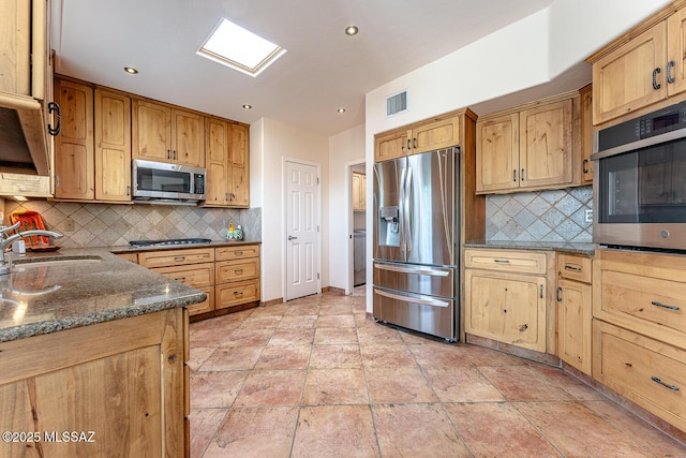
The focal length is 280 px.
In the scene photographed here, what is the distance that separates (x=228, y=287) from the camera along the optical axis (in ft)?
11.2

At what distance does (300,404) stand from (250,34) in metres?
2.83

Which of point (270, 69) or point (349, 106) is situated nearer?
point (270, 69)

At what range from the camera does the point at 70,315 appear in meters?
0.67

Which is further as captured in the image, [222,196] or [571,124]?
[222,196]

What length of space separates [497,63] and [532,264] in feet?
5.39

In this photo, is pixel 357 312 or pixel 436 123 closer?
pixel 436 123

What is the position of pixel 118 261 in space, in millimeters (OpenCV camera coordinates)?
(-1368, 196, 1682)

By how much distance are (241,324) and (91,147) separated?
2388 mm

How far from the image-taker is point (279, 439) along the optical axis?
1418 millimetres

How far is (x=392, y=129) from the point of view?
295 centimetres

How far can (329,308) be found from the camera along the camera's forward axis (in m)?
3.61

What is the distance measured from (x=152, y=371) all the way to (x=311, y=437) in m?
0.99

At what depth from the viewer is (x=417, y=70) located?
8.93 feet

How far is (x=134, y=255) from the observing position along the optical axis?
272 centimetres

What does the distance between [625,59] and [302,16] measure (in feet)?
6.64

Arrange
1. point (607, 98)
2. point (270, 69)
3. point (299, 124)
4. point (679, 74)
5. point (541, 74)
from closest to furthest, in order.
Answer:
1. point (679, 74)
2. point (607, 98)
3. point (541, 74)
4. point (270, 69)
5. point (299, 124)

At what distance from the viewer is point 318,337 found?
2672 millimetres

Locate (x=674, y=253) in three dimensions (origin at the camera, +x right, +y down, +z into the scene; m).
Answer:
(1.65, 0.12, 1.37)

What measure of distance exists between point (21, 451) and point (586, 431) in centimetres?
224

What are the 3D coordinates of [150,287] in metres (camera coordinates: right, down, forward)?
(-0.67, 0.20, 0.96)

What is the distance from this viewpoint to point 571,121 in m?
2.21

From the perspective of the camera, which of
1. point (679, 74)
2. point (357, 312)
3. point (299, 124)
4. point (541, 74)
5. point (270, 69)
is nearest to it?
point (679, 74)
